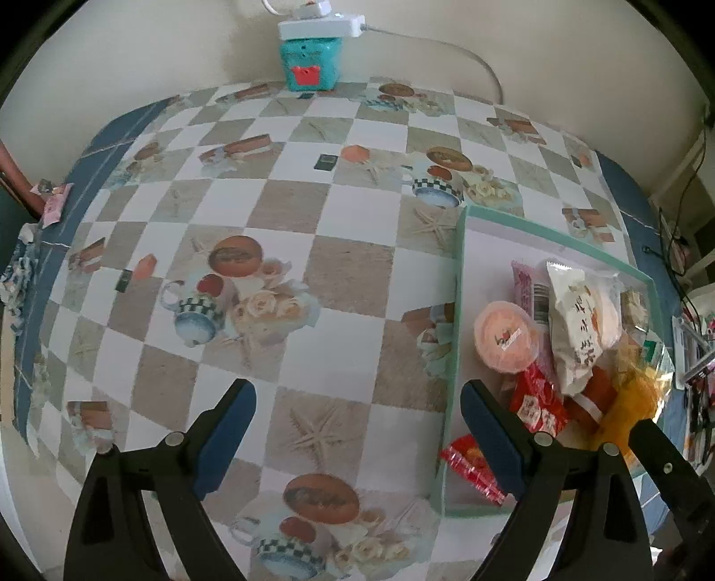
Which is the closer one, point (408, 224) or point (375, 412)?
point (375, 412)

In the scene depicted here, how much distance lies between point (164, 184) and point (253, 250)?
0.588 ft

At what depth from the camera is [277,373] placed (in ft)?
0.603

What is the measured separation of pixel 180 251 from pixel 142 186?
15.9 centimetres

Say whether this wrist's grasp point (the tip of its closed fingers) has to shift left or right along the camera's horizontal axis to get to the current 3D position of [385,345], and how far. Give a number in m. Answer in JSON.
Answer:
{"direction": "right", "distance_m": 0.021}

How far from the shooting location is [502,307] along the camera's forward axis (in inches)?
6.38

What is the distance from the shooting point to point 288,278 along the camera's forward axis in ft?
0.684

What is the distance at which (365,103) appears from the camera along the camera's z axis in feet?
0.975

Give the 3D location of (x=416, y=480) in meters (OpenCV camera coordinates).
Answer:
(0.041, 0.120, 0.160)

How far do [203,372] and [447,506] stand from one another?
0.203 meters

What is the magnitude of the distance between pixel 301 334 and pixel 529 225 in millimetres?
215

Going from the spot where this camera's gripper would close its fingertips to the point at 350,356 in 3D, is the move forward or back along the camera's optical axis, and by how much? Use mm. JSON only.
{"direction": "forward", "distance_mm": 58}

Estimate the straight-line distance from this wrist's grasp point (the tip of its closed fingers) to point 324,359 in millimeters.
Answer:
61

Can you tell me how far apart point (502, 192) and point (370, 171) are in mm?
144

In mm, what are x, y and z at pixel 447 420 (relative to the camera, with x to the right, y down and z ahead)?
(57, 71, 154)

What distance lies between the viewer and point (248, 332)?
193mm

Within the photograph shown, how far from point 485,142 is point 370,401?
1.086 ft

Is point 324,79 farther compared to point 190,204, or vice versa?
point 324,79

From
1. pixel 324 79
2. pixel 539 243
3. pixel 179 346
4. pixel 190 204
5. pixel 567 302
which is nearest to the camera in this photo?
pixel 567 302

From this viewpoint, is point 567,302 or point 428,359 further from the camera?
point 428,359

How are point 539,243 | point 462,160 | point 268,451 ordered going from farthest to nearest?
point 462,160 > point 539,243 > point 268,451

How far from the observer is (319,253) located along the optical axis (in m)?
0.216

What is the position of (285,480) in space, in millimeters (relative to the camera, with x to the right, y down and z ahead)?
(-49, 120, 158)

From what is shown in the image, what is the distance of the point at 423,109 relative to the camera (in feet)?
0.974

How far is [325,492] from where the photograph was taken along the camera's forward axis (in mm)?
156

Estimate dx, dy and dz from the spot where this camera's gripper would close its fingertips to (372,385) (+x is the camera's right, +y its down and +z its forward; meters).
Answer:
(0.011, 0.019, 0.052)

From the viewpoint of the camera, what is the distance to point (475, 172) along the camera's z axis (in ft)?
0.834
